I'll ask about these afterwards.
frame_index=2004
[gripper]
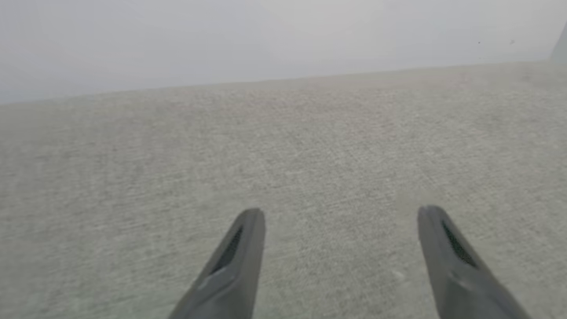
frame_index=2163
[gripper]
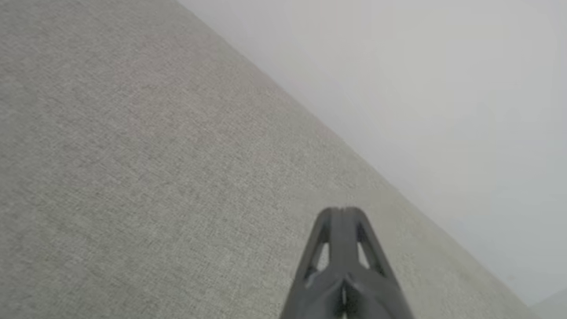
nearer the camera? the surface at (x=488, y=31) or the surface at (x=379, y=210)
The surface at (x=379, y=210).
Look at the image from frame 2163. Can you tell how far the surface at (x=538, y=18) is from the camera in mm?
478 millimetres.
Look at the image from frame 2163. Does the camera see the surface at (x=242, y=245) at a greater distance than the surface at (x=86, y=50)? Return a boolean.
False
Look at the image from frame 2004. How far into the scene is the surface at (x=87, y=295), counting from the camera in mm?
135 millimetres.
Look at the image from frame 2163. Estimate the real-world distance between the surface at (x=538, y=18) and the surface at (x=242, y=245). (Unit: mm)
504 millimetres.
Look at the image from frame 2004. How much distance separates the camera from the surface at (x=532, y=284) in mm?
130 millimetres.
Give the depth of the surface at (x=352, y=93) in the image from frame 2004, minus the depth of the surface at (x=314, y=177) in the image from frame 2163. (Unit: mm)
-81 millimetres.
